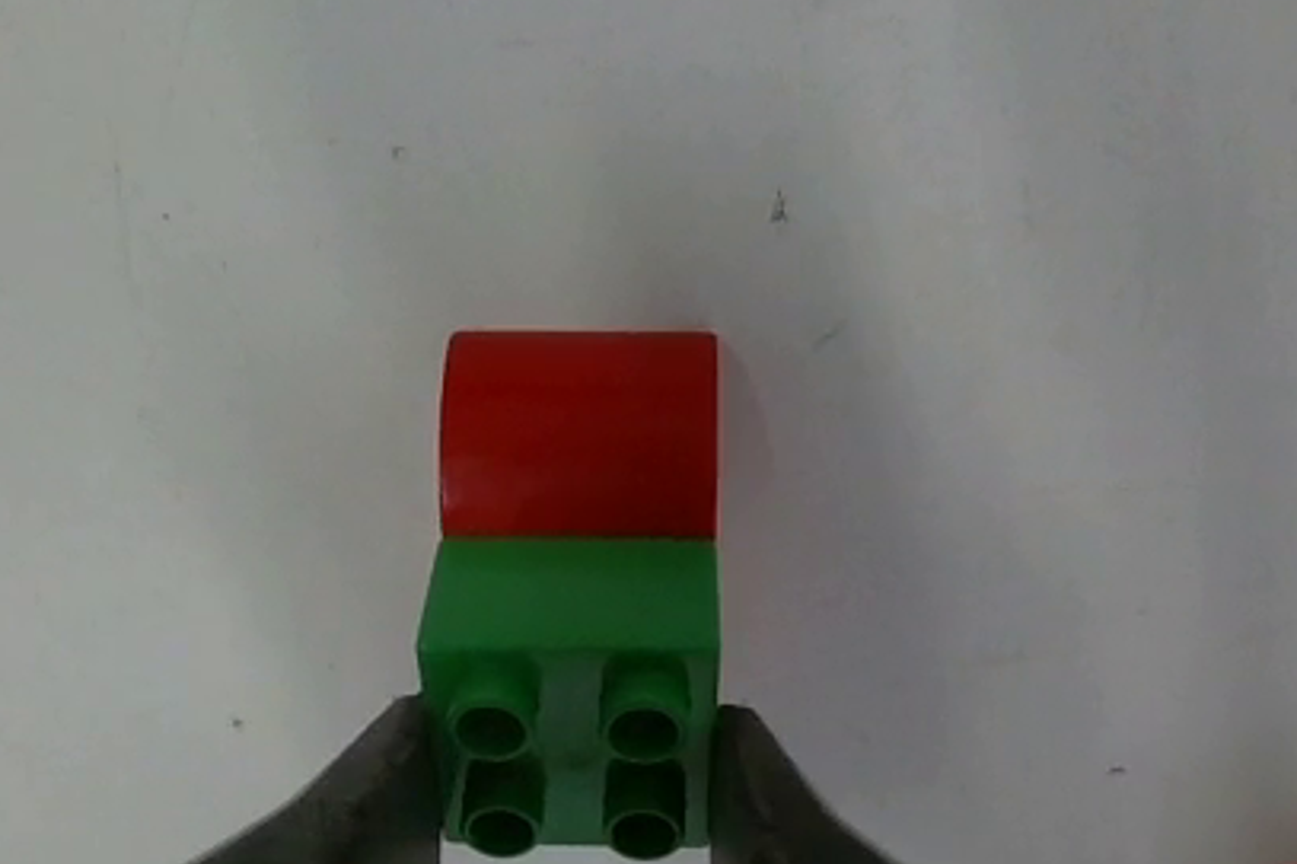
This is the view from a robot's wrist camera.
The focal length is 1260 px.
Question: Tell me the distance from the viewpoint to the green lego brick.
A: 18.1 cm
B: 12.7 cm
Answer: B

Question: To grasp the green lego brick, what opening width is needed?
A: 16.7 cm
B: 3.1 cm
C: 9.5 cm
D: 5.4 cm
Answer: B

